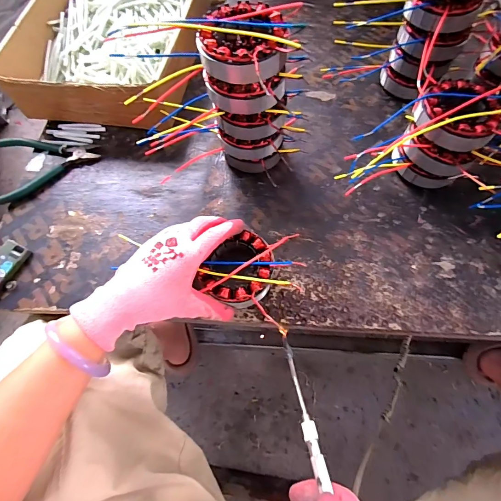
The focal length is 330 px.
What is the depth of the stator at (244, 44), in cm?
32.5
